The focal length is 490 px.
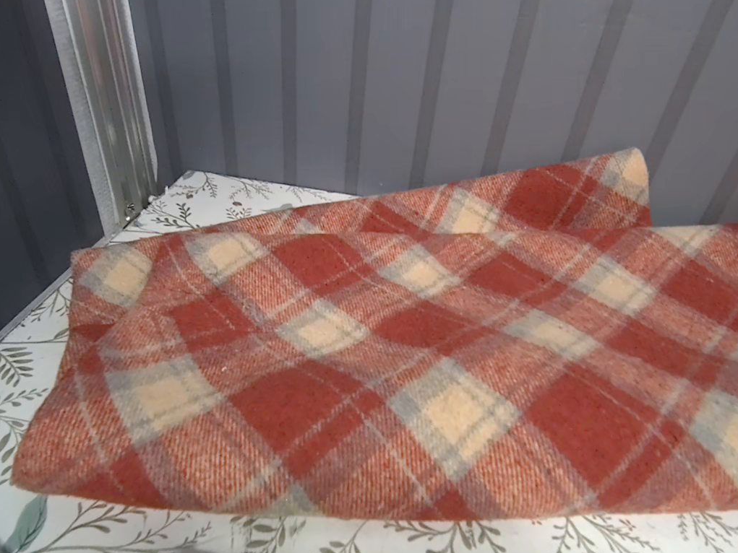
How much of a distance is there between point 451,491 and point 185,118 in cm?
38.5

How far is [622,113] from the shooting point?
38.3 centimetres

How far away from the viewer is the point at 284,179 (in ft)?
1.498

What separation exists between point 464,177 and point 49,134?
1.103ft

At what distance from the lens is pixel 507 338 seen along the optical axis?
261mm

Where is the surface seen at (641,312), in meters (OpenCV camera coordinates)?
(0.166, 0.023, 0.318)

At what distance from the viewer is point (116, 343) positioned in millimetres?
223

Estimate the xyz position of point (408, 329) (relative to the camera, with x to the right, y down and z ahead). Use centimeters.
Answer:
(2.1, 2.8, 27.1)

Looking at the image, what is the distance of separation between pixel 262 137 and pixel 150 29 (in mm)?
121

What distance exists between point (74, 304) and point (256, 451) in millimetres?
150

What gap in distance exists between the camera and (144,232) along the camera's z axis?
14.66 inches

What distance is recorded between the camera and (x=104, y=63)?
407 mm

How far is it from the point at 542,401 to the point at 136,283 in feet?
0.743

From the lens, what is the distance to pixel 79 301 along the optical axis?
264mm

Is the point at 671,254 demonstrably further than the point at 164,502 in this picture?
Yes

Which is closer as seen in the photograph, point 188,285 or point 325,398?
point 325,398

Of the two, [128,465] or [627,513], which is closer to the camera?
[128,465]

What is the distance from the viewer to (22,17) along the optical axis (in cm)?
33.8

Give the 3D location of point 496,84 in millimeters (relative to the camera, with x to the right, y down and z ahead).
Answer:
(92, -131, 387)

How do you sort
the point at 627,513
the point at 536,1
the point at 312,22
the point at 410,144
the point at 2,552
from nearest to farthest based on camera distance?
the point at 2,552
the point at 627,513
the point at 536,1
the point at 312,22
the point at 410,144

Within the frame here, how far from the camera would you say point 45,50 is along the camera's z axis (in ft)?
1.180

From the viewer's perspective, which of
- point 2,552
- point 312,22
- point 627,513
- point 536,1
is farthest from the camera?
point 312,22

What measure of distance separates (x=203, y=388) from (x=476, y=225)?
251mm
